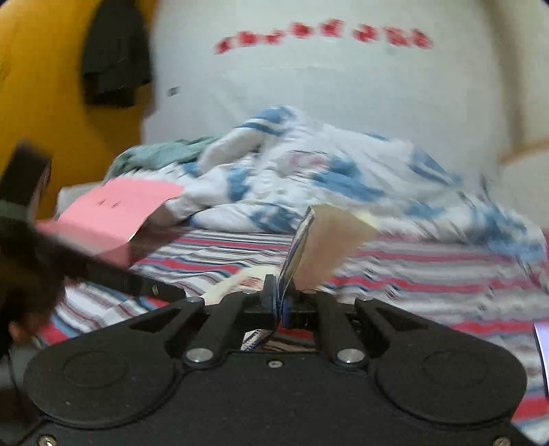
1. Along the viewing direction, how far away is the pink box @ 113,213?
about 56.8 centimetres
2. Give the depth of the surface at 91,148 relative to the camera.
about 125.4 centimetres
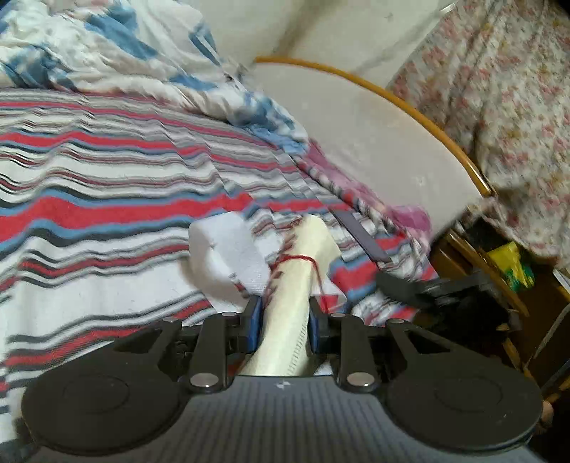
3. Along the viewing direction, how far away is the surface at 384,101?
about 104.9 centimetres
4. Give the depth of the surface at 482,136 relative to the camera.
about 83.3 centimetres
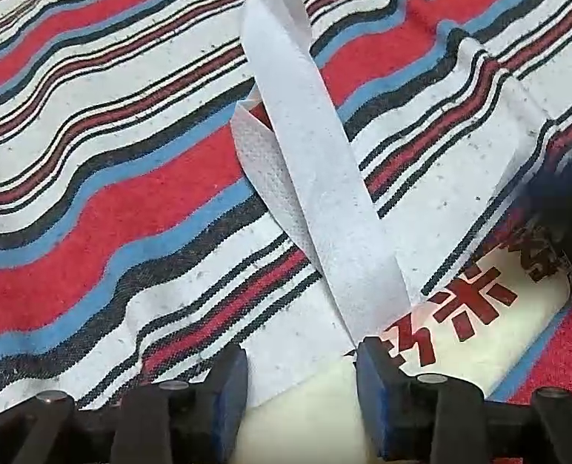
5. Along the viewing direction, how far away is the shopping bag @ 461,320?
about 16.6 centimetres
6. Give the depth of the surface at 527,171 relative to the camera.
about 21.0 centimetres
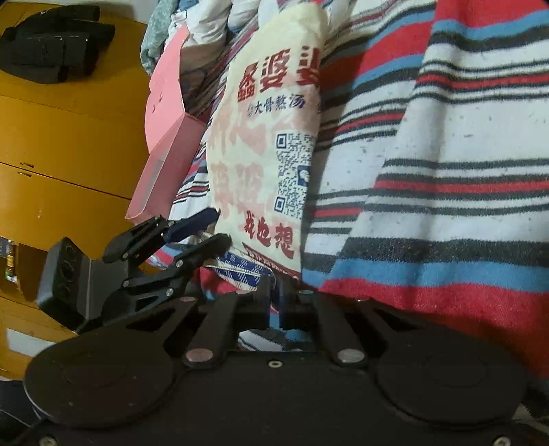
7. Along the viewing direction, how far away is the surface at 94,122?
about 112.3 centimetres
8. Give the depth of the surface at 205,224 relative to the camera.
about 23.8 centimetres
